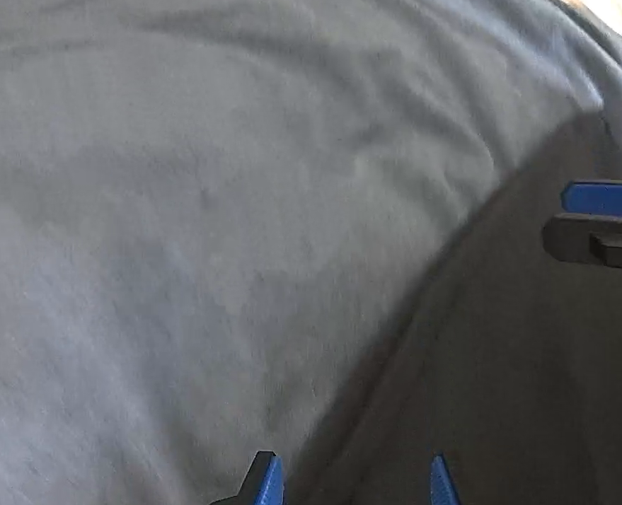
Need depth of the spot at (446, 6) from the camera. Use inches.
13.2 in

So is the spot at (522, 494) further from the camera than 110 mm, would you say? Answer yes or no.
Yes

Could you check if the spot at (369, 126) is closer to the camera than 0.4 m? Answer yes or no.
Yes

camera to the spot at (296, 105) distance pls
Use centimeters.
25.0 cm

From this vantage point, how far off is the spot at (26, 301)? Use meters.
0.170 m

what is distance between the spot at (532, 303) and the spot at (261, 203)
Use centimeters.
13.7 cm

